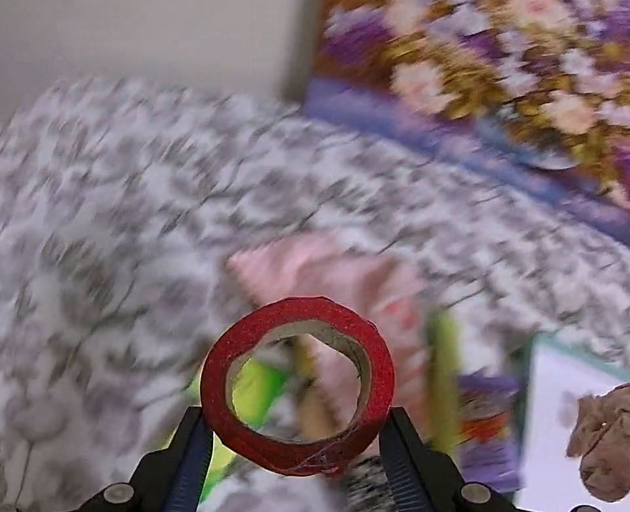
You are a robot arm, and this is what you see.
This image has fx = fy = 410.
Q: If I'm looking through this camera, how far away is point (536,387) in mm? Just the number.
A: 340
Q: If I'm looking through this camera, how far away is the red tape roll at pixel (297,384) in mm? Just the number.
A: 319
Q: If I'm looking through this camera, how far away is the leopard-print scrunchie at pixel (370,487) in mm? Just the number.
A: 238
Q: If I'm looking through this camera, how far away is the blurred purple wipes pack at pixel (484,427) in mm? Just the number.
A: 279
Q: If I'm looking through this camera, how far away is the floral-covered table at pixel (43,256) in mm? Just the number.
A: 365
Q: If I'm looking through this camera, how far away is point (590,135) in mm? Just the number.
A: 453
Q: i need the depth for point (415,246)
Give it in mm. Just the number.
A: 434
